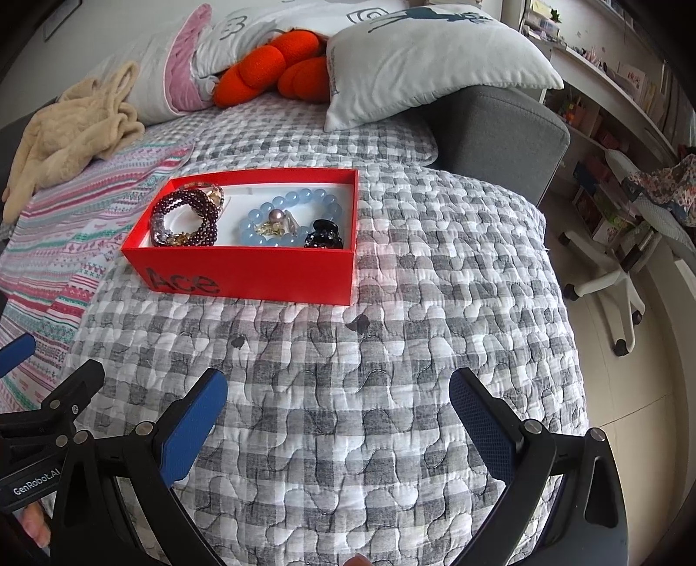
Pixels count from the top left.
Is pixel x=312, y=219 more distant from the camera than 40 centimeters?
No.
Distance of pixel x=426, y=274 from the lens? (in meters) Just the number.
0.21
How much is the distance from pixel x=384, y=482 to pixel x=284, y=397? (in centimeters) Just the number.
8
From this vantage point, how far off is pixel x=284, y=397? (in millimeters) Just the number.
155
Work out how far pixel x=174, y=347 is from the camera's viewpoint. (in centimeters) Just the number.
17
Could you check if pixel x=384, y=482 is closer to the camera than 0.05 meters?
No.
